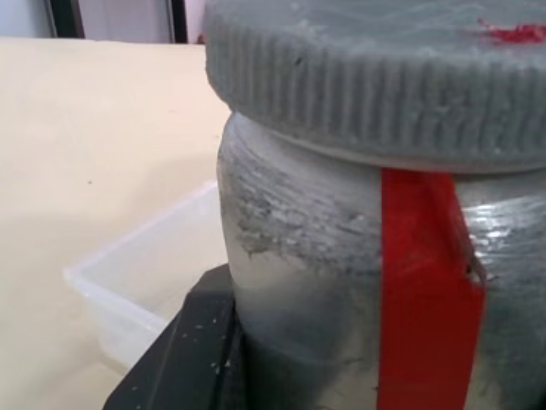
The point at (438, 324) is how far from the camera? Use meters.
0.057 m
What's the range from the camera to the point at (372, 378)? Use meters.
0.061 m
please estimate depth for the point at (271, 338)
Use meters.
0.066 m
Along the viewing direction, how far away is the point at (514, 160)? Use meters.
0.053 m
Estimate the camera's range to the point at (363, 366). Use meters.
0.060 m
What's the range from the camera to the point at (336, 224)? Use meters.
0.057 m
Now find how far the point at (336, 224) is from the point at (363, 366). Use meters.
0.016 m
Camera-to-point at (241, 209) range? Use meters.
0.064 m
